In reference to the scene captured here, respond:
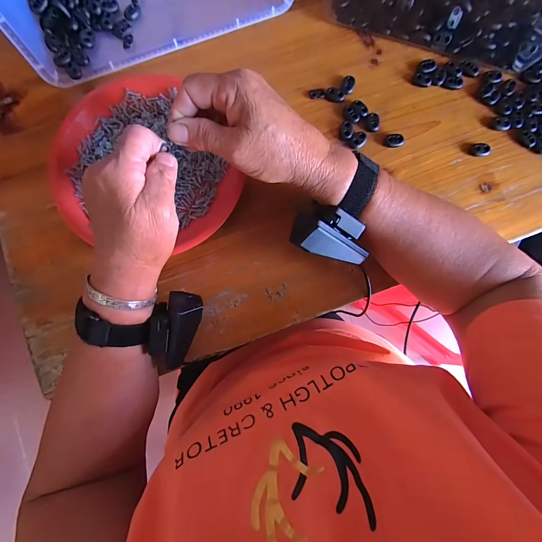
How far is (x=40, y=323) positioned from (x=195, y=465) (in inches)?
8.85

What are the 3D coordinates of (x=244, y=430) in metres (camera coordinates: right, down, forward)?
(-0.021, 0.123, 0.229)

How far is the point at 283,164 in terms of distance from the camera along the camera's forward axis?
22.9 centimetres

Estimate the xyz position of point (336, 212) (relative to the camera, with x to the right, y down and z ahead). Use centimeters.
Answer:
(5.3, -4.8, 24.2)

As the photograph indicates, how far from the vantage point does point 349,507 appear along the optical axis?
169 mm

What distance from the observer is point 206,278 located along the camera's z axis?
1.044 feet

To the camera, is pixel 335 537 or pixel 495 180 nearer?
pixel 335 537

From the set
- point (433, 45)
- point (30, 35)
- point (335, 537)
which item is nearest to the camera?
point (335, 537)

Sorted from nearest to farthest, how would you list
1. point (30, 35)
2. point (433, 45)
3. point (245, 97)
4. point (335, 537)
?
point (335, 537) < point (245, 97) < point (30, 35) < point (433, 45)

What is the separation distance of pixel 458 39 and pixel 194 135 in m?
0.338

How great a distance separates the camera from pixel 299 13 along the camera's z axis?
1.174 ft

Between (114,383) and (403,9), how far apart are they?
49.7cm

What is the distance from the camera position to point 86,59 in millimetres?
333

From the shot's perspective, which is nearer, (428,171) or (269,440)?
(269,440)

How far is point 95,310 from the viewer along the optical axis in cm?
22.8

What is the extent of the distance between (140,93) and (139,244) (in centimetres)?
20.5

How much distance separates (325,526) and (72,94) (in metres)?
0.470

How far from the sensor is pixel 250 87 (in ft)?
0.690

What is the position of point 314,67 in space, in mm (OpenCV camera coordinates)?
(51, -243, 353)

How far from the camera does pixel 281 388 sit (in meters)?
0.253

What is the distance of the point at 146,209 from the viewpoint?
0.683 feet

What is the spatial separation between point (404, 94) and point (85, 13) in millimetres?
376

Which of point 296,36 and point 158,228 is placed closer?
point 158,228
